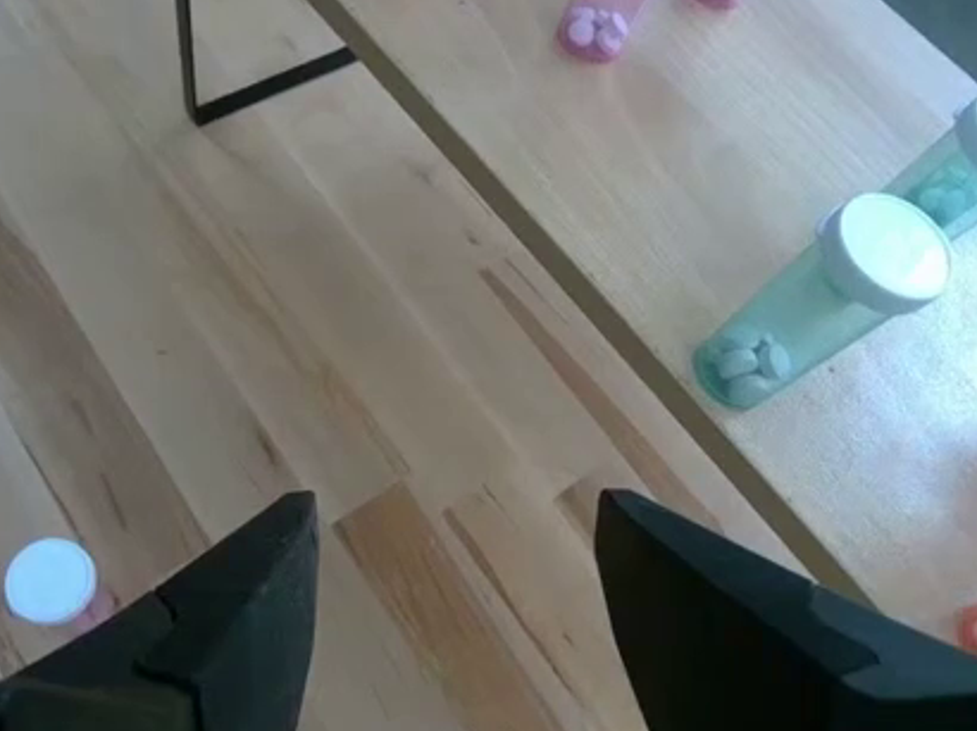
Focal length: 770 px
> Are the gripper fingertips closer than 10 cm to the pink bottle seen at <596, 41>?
no
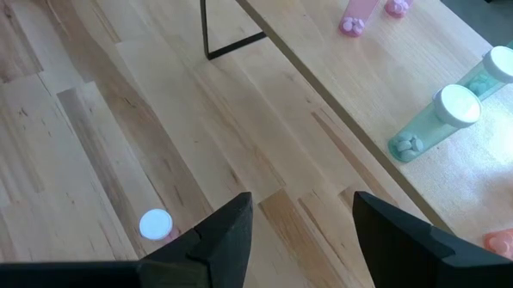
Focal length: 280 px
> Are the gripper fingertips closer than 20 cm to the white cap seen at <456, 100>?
yes
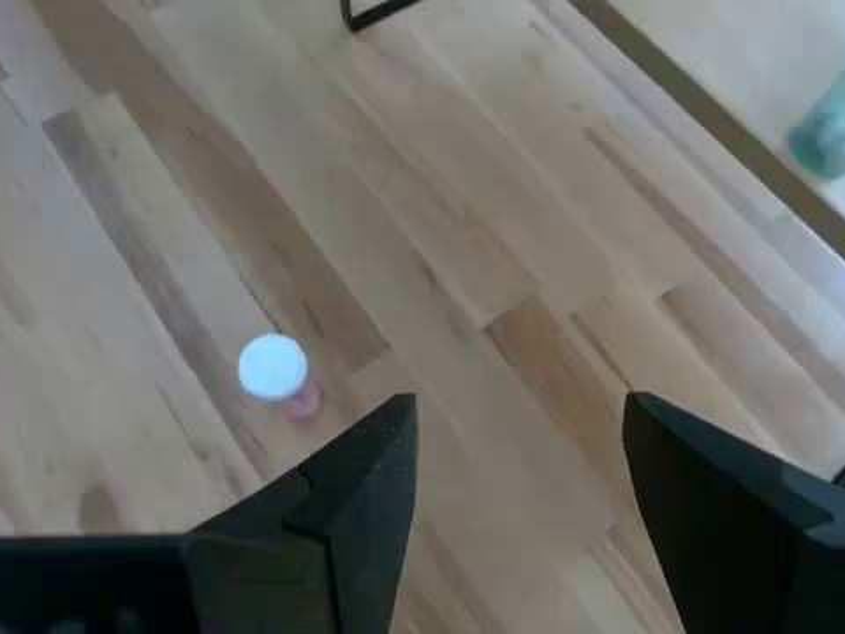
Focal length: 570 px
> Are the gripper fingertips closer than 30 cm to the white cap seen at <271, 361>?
yes
